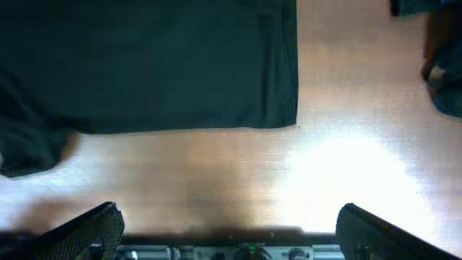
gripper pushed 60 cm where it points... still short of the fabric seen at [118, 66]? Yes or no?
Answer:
No
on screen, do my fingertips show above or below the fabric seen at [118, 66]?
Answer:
Below
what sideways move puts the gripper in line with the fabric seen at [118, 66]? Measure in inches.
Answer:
left 6.8
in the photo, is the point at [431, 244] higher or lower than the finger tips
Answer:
Lower
